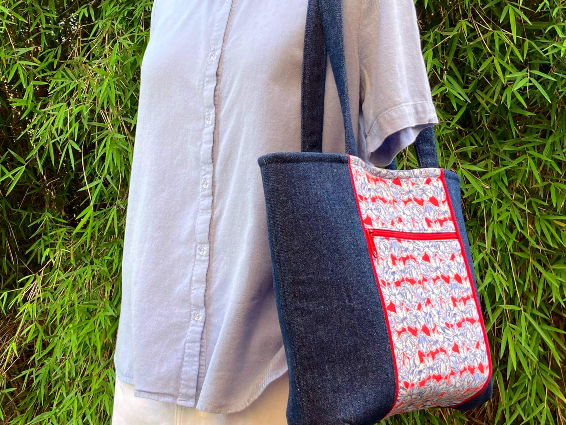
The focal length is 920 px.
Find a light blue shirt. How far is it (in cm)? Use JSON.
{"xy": [222, 147], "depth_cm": 135.8}
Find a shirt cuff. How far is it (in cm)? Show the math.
Location: (397, 130)
Opposite edges: (367, 156), (431, 102)
Apparent size = sqrt((431 - 367)^2 + (156 - 102)^2) = 84 px
Real size ≈ 11.4 cm
Depth = focal length * real size / apparent size = 920 * 11.4 / 84 = 124.9 cm
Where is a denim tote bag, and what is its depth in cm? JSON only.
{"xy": [368, 259], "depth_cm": 117.1}
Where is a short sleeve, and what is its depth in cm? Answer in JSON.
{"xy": [389, 56], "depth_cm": 125.0}
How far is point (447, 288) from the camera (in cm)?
122.9
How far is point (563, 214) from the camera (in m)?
2.012
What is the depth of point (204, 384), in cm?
128.8
